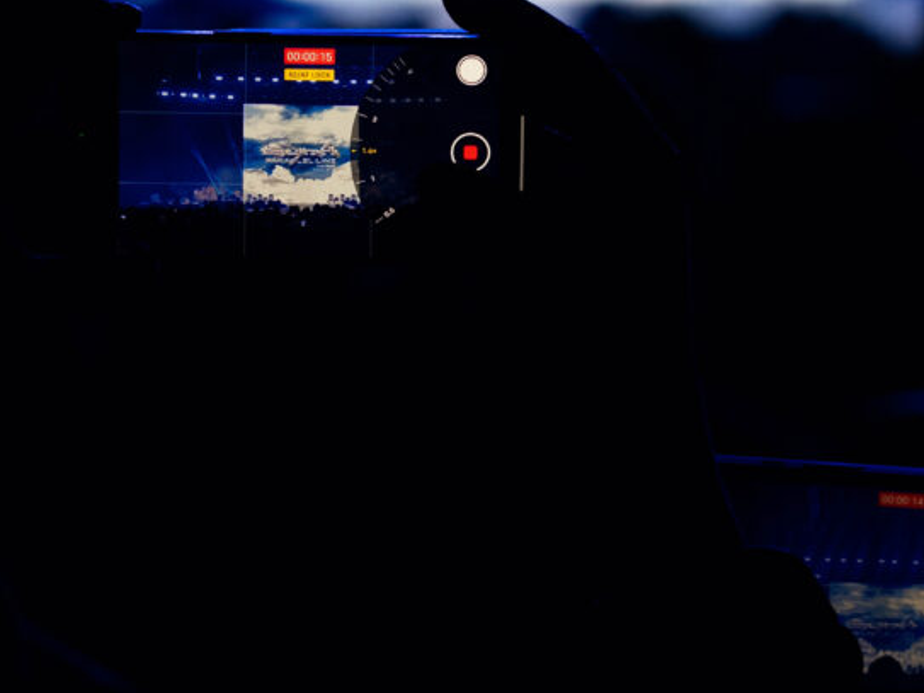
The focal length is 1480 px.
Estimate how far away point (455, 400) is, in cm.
44.3
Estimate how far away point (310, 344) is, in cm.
45.1
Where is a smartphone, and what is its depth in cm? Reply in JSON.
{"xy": [305, 138], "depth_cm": 52.0}
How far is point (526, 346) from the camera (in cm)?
44.9
